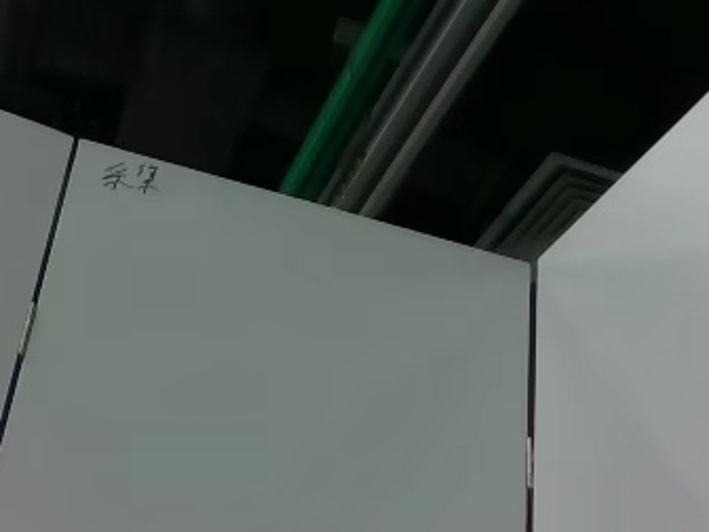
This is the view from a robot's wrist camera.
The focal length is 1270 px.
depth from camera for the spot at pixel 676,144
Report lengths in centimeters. I'd estimate 88.9 centimeters.
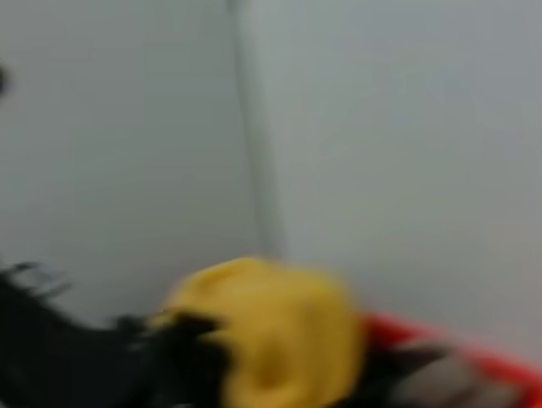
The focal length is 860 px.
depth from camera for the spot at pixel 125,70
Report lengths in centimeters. I'd estimate 76.4 centimeters.
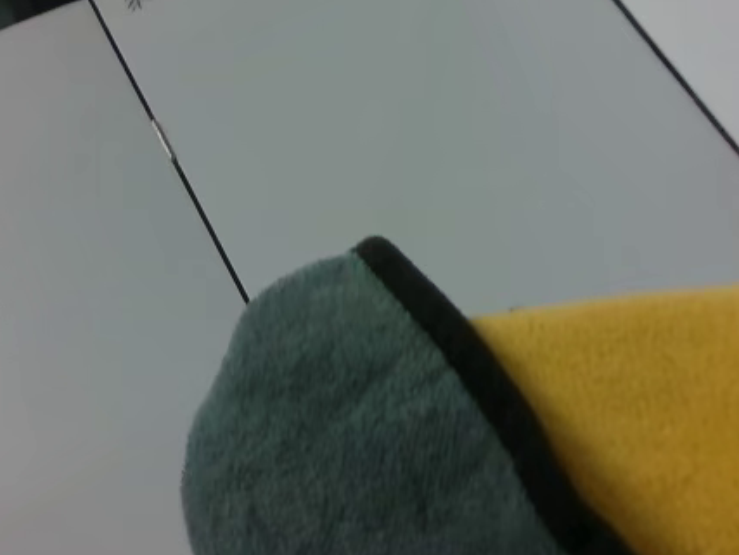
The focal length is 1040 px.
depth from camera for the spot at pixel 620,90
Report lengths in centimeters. I'd estimate 82.1 centimeters.
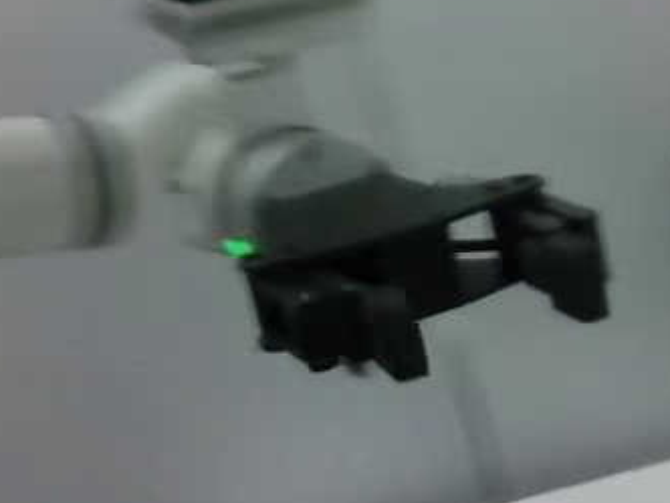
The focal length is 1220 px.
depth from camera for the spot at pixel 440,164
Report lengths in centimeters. I'd estimate 78.4 centimeters.
